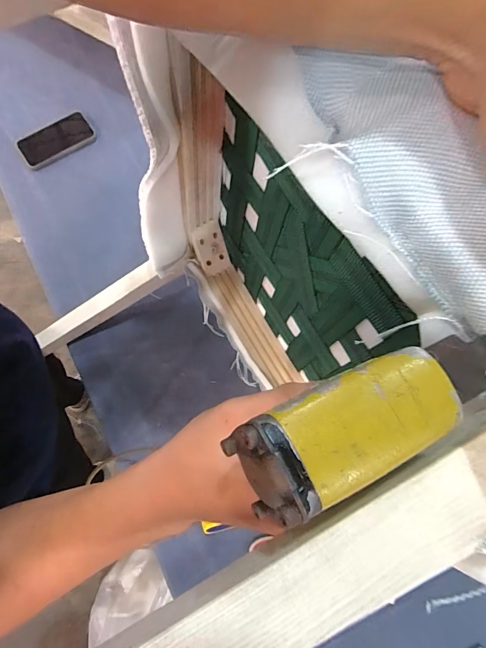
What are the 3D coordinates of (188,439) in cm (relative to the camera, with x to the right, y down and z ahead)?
(-3.6, 7.6, 22.3)

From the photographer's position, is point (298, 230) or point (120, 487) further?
point (298, 230)

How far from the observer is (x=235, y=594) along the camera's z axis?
0.141 m

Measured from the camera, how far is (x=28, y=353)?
0.375 metres

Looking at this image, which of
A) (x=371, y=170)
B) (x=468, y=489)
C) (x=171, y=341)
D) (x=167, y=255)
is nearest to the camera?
(x=468, y=489)

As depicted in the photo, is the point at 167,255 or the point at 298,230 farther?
the point at 167,255

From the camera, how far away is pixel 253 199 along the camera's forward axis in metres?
0.517

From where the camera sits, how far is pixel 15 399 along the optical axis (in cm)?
35.7

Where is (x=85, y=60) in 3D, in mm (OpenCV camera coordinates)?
(-372, -579, 921)

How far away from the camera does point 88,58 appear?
3.021 feet

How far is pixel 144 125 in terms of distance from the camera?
0.446m

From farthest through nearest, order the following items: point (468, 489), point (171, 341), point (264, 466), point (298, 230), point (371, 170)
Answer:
point (171, 341) → point (298, 230) → point (371, 170) → point (468, 489) → point (264, 466)

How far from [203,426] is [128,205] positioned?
68.9 cm

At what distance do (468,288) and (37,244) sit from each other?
78.3cm

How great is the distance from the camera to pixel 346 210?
23.8cm

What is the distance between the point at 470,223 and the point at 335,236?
188 mm

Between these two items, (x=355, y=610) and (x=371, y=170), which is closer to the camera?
(x=355, y=610)

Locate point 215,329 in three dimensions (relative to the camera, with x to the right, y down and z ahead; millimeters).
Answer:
(-62, 21, 729)

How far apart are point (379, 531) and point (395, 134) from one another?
197 mm

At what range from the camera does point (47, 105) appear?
2.832ft

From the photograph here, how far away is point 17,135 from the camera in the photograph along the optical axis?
827 millimetres

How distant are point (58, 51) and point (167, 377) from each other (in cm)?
80.2

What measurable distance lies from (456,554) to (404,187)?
0.179 meters
